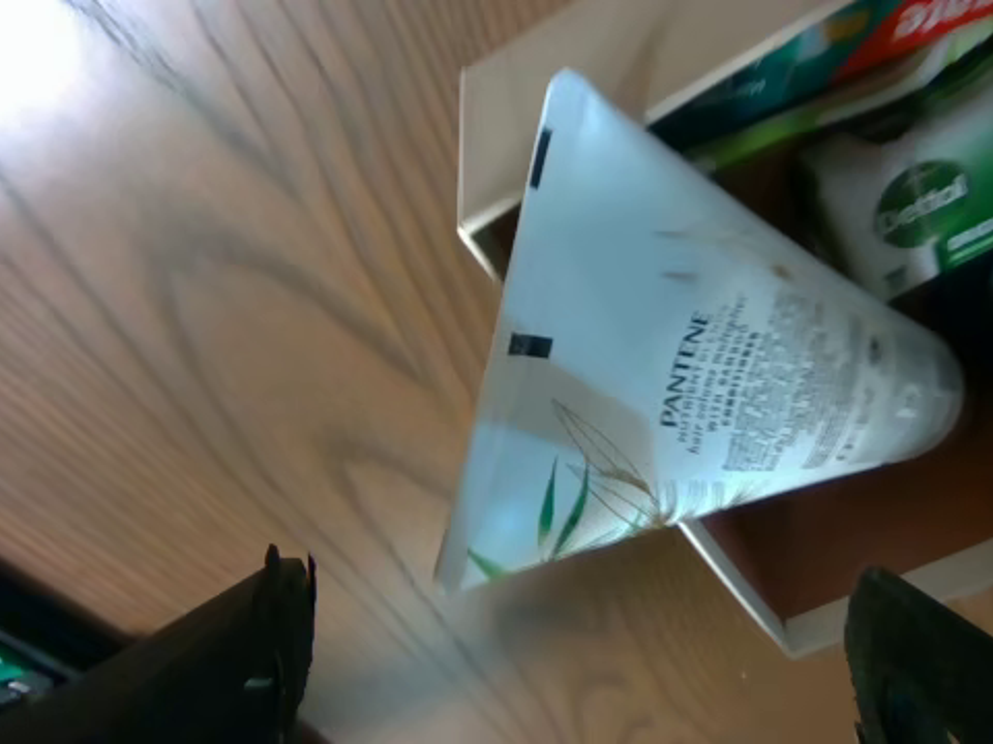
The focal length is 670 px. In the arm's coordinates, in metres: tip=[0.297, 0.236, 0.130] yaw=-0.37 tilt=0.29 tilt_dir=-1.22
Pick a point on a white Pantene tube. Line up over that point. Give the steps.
White Pantene tube: pixel (687, 393)
Going straight down, the gripper lands at: (556, 523)
Error right in the picture ~ 0.026 m
Error up in the picture ~ 0.010 m
Picture right, in the arm's axes = (cos(yaw), sin(yaw)) = (cos(-0.37), sin(-0.37)) = (0.932, -0.362)
Picture up, in the arm's axes = (-sin(yaw), cos(yaw)) = (0.362, 0.932)
Move = error right * picture right + error up * picture up = 0.026 * (0.932, -0.362) + 0.010 * (0.362, 0.932) = (0.028, 0.000) m
Target = tip + move = (0.297, 0.236) + (0.028, 0.000) = (0.325, 0.236) m
Distance to move = sqrt(0.028**2 + 0.000**2) = 0.028 m
Already lined up (within 0.02 m)? 0.028 >= 0.02, so no
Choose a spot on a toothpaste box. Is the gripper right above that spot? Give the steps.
Toothpaste box: pixel (830, 50)
Going straight down, the gripper lands at: (556, 523)
Error right in the picture ~ 0.091 m
Error up in the picture ~ 0.046 m
Picture right, in the arm's axes = (cos(yaw), sin(yaw)) = (cos(-0.37), sin(-0.37)) = (0.932, -0.362)
Picture up, in the arm's axes = (-sin(yaw), cos(yaw)) = (0.362, 0.932)
Move = error right * picture right + error up * picture up = 0.091 * (0.932, -0.362) + 0.046 * (0.362, 0.932) = (0.101, 0.010) m
Target = tip + move = (0.297, 0.236) + (0.101, 0.010) = (0.398, 0.246) m
Distance to move = sqrt(0.101**2 + 0.010**2) = 0.101 m
Lined up (within 0.02 m)? 0.101 >= 0.02, so no
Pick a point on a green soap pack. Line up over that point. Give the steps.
Green soap pack: pixel (958, 176)
Going straight down, the gripper lands at: (556, 523)
Error right in the picture ~ 0.128 m
Error up in the picture ~ 0.016 m
Picture right, in the arm's axes = (cos(yaw), sin(yaw)) = (cos(-0.37), sin(-0.37)) = (0.932, -0.362)
Picture up, in the arm's axes = (-sin(yaw), cos(yaw)) = (0.362, 0.932)
Move = error right * picture right + error up * picture up = 0.128 * (0.932, -0.362) + 0.016 * (0.362, 0.932) = (0.125, -0.031) m
Target = tip + move = (0.297, 0.236) + (0.125, -0.031) = (0.422, 0.205) m
Distance to move = sqrt(0.125**2 + (-0.031)**2) = 0.129 m
Already lined up (within 0.02 m)? 0.129 >= 0.02, so no
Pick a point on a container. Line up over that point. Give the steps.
Container: pixel (958, 579)
Going straight down, the gripper lands at: (556, 523)
Error right in the picture ~ 0.133 m
Error up in the picture ~ -0.096 m
Picture right, in the arm's axes = (cos(yaw), sin(yaw)) = (cos(-0.37), sin(-0.37)) = (0.932, -0.362)
Picture up, in the arm's axes = (-sin(yaw), cos(yaw)) = (0.362, 0.932)
Move = error right * picture right + error up * picture up = 0.133 * (0.932, -0.362) + (-0.096) * (0.362, 0.932) = (0.089, -0.138) m
Target = tip + move = (0.297, 0.236) + (0.089, -0.138) = (0.386, 0.098) m
Distance to move = sqrt(0.089**2 + (-0.138)**2) = 0.164 m
Already lined up (within 0.02 m)? 0.164 >= 0.02, so no
